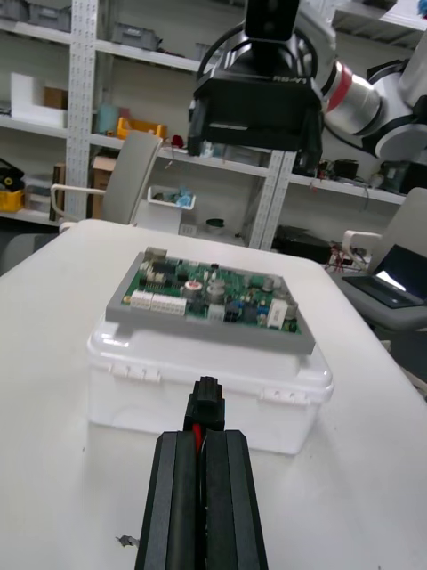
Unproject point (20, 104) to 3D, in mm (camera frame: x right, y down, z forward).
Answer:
(-1345, -1266, 2438)

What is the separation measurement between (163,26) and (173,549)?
3243 mm

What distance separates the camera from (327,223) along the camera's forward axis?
316.5 centimetres

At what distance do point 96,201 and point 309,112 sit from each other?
8.482ft

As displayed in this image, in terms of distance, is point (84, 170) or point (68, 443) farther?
point (84, 170)

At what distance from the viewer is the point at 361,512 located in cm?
33.3

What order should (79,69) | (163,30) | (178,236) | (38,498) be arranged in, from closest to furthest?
(38,498) < (178,236) < (79,69) < (163,30)

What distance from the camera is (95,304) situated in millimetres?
601

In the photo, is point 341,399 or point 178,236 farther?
point 178,236

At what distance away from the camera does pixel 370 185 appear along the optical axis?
2.91 meters

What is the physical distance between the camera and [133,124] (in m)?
2.67

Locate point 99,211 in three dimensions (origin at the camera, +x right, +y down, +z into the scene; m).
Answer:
(-0.869, -0.564, 2.722)

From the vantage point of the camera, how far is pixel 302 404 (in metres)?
0.34

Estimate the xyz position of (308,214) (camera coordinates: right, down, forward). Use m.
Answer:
(0.875, -0.623, 3.126)

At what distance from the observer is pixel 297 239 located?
2.93 metres

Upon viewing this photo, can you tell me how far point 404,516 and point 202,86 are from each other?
45.0 centimetres

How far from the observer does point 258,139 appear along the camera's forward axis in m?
0.34

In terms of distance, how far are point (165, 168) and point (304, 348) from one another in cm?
286.8

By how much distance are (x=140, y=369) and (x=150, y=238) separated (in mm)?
718

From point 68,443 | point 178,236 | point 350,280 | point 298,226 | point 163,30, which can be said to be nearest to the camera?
point 68,443

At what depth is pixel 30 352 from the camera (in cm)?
45.3

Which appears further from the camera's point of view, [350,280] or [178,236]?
[350,280]

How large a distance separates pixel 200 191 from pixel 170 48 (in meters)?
1.10
